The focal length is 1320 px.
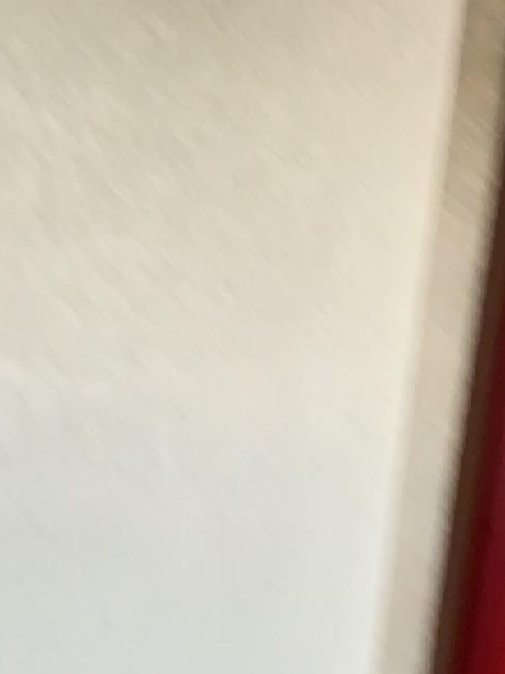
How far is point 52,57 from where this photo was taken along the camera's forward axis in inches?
68.1

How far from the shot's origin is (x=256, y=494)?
1.79 m

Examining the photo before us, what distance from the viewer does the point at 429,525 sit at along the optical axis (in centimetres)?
171

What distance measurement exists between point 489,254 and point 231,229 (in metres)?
0.34

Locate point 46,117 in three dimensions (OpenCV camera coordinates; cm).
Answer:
(-27, -28, 175)

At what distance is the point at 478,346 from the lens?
71.2 inches

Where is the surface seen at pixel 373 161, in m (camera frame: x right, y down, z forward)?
(0.15, -0.21, 1.67)

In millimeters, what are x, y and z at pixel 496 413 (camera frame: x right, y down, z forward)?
(347, 112, 1930)

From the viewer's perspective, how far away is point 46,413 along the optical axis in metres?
1.83

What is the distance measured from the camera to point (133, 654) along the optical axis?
6.17ft

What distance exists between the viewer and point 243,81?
5.53 feet

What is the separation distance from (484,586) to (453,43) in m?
0.82

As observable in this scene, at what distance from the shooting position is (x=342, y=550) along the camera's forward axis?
5.83 feet

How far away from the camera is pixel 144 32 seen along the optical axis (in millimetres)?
1697
